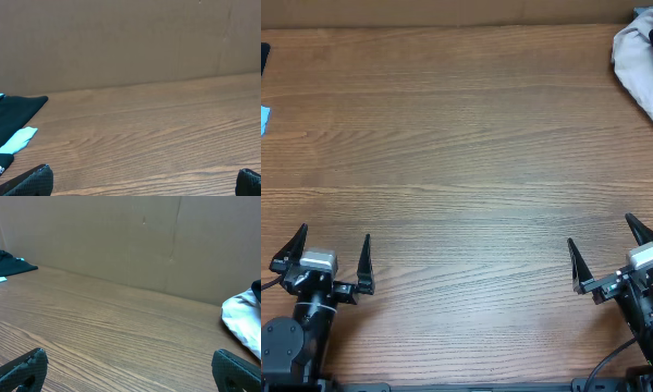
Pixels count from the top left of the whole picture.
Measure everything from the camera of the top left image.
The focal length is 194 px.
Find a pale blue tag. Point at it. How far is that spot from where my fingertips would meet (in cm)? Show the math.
Where the fingertips would meet: pixel (144, 175), depth ~ 9.5 cm
Pale blue tag: pixel (16, 140), depth ~ 38.9 cm
Forward = object depth - fingertip depth = 38.9 - 9.5 = 29.4 cm
Right of the fingertips ~ -26.3 cm
Down from the fingertips ~ 3.5 cm
Total distance = sqrt(forward**2 + right**2 + down**2) = sqrt(29.4**2 + (-26.3)**2 + 3.5**2) = 39.6 cm
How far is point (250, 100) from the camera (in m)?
0.509
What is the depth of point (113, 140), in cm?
38.9
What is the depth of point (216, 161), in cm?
32.8
